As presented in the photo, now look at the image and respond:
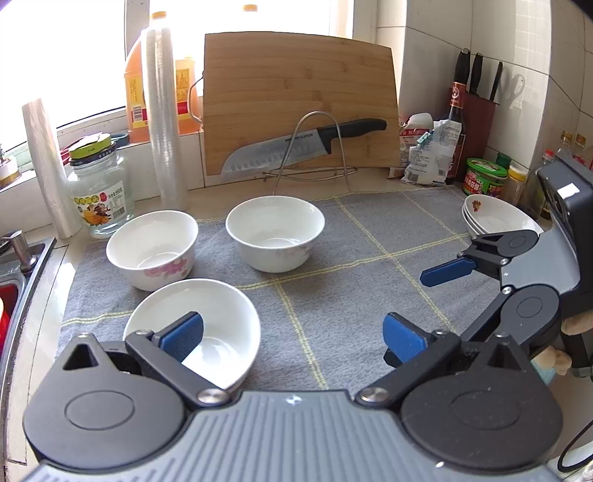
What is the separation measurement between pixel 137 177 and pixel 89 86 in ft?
0.92

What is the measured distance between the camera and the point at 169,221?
1.054ft

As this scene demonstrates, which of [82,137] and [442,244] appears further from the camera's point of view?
[82,137]

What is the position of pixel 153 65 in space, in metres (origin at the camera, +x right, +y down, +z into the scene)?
(-0.191, -0.253, 0.282)

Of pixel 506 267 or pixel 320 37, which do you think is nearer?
pixel 506 267

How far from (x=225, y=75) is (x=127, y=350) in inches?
16.88

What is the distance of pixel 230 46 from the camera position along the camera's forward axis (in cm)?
35.5

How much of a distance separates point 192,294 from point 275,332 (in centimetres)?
8.5

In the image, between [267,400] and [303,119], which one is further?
[303,119]

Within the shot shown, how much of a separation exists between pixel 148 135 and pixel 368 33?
1.805ft

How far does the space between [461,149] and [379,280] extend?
0.44m

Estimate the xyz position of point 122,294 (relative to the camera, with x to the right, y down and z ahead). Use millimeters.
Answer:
(-198, 53, 274)

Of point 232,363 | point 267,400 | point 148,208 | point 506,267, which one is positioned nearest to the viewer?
point 267,400

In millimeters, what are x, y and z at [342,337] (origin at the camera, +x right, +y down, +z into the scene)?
(47, 84, 252)

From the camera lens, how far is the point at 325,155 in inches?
17.53

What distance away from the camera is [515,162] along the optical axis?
1.621 feet

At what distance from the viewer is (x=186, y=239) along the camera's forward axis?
31.7 centimetres

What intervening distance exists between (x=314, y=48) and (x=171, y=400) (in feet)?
1.69

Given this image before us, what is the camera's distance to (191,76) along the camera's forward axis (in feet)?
1.25

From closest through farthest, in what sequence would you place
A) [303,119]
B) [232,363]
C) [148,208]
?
[232,363], [303,119], [148,208]

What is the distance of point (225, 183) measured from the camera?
514mm

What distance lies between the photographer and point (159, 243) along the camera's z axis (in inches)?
12.73

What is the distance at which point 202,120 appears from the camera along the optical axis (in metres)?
0.39
